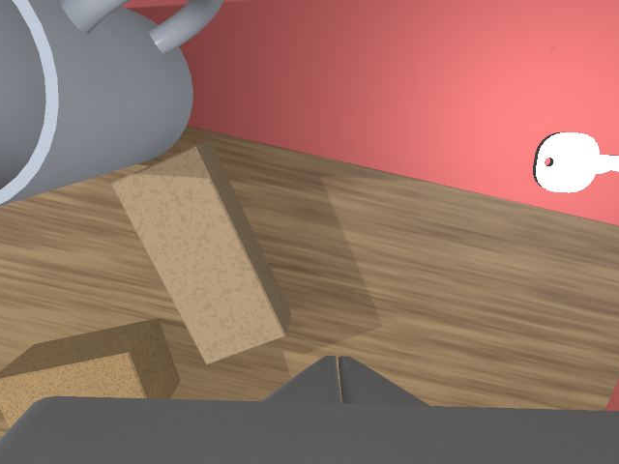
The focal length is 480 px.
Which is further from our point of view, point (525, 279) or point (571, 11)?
point (525, 279)

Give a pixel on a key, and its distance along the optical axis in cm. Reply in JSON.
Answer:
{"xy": [584, 162], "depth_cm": 20.6}

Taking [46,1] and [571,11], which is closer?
[46,1]

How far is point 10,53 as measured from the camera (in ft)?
0.599

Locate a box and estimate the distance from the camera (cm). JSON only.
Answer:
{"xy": [89, 368], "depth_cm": 21.1}

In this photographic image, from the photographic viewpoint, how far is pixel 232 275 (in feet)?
0.676

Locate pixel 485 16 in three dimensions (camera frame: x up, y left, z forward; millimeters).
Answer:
(89, -72, 197)

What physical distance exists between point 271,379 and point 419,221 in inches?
4.33

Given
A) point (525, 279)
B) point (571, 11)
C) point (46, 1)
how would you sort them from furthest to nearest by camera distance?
point (525, 279) > point (571, 11) > point (46, 1)

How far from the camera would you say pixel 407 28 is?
20.0 centimetres

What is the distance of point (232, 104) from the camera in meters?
0.213

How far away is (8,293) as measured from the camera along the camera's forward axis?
0.243 m

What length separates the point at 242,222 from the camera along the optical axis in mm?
214

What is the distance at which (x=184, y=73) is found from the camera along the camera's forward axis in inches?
7.91

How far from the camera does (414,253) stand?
8.84 inches

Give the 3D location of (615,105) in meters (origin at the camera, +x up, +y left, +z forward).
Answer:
(0.053, -0.130, 0.203)

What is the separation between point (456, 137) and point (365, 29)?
0.061 meters

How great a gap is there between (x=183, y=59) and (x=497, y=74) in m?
0.134

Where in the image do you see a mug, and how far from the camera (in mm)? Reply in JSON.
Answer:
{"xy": [2, 98], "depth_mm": 182}

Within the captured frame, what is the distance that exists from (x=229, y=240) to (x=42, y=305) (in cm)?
11.5
